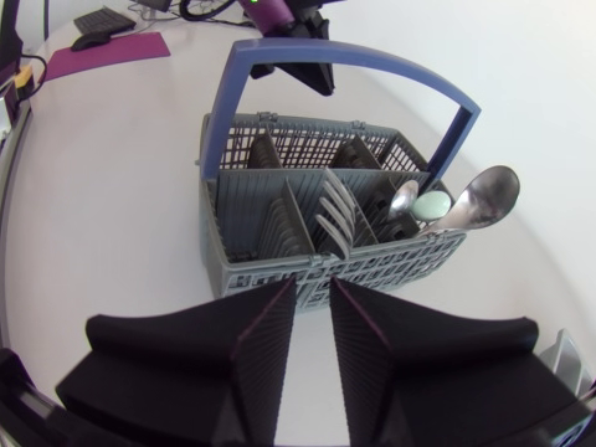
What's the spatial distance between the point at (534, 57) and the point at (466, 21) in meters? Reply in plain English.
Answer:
Straight-line distance, the point at (534, 57) to the point at (466, 21): 0.198 metres.
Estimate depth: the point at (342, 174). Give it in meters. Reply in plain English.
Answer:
From the lens, the point at (342, 174) is about 0.228 metres away.
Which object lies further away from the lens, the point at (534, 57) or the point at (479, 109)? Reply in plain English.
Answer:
Checking the point at (534, 57) against the point at (479, 109), the farther from the camera turns out to be the point at (534, 57).
